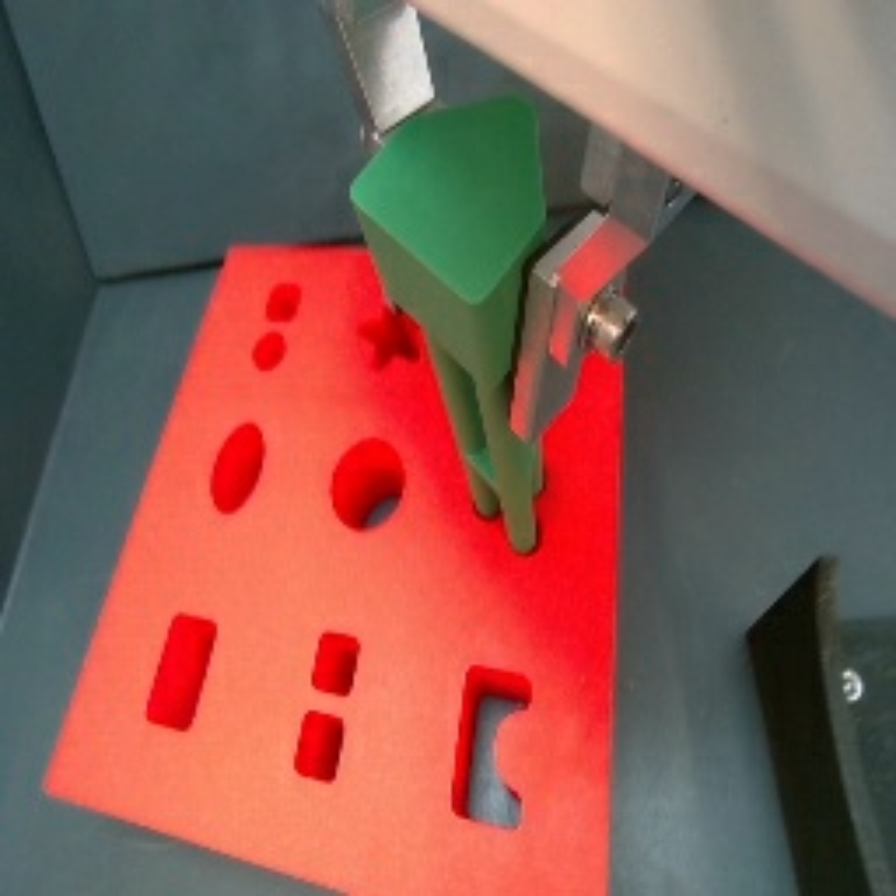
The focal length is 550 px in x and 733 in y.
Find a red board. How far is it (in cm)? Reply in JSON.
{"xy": [271, 677], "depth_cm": 23.1}
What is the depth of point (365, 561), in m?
0.243
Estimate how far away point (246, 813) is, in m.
0.213
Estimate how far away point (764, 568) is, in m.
0.263
